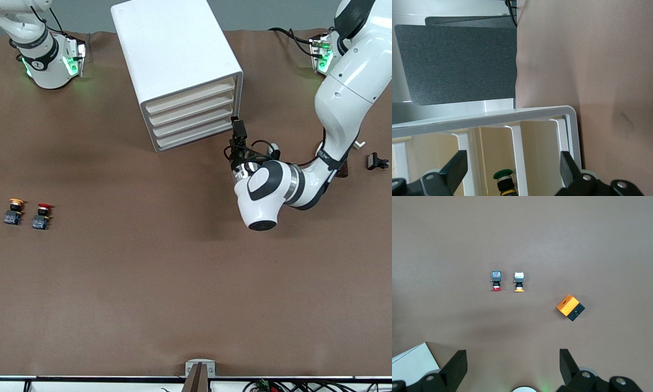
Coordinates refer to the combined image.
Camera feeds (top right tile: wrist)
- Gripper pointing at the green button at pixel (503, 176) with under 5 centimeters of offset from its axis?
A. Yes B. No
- B
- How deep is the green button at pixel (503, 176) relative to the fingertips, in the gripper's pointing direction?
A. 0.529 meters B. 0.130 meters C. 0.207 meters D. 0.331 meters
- B
